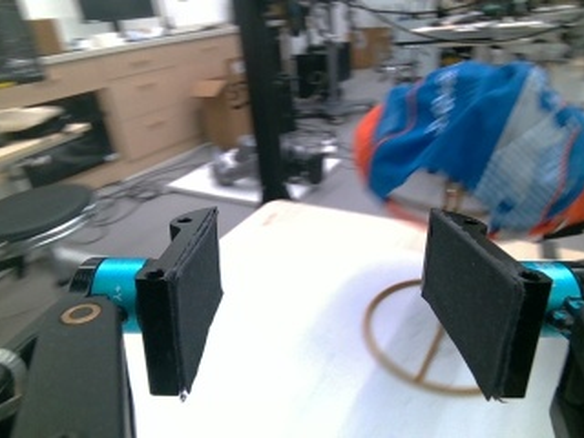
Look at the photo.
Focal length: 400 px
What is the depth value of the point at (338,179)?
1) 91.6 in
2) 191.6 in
1)

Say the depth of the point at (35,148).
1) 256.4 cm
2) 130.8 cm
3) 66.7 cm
2)

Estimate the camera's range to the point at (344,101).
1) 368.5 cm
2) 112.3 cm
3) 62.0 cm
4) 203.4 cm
1)

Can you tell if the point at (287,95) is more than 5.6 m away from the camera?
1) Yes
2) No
2)

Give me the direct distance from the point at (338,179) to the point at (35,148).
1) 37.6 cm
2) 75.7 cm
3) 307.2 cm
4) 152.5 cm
4)

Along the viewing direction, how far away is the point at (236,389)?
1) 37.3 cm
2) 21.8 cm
1)

